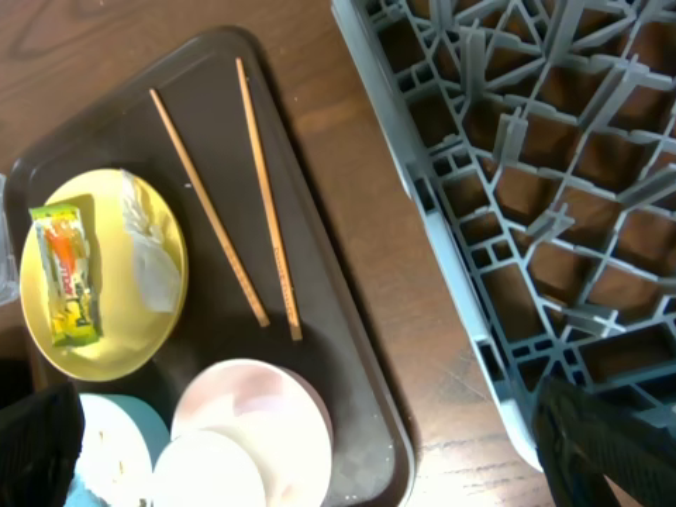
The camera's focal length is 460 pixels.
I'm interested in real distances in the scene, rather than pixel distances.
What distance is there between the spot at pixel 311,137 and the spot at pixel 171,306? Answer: Approx. 176 mm.
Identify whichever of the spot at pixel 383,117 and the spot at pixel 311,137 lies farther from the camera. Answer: The spot at pixel 311,137.
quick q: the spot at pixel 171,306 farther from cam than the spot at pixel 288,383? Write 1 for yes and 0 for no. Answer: 1
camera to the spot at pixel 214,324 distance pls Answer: Approx. 366 mm.
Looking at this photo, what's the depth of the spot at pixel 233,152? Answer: Approx. 374 mm.
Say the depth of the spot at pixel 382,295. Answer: Approx. 334 mm.
